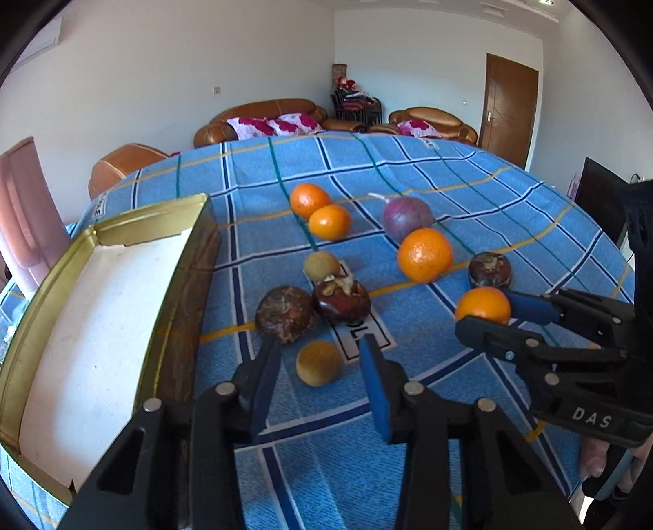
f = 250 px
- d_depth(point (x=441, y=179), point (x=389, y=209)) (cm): 14
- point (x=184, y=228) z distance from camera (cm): 25
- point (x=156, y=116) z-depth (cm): 162
